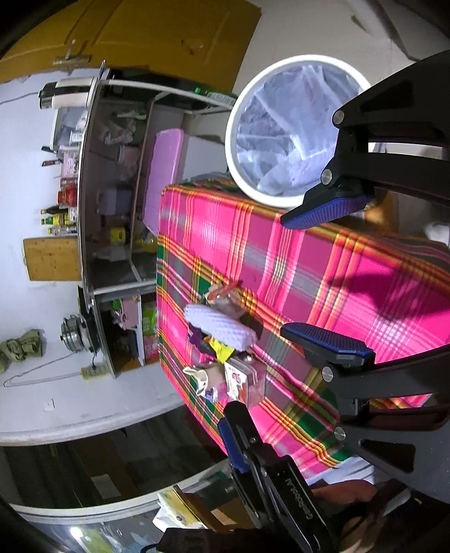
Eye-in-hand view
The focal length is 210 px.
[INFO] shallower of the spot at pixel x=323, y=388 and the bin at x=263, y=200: The spot at pixel x=323, y=388.
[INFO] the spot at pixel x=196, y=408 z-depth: 51.8 cm.
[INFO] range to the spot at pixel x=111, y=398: 111.8 cm.
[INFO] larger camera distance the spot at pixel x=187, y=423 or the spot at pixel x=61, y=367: The spot at pixel x=187, y=423.
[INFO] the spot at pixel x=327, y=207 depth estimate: 8.0 cm.
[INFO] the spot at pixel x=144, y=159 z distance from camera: 100.3 cm.
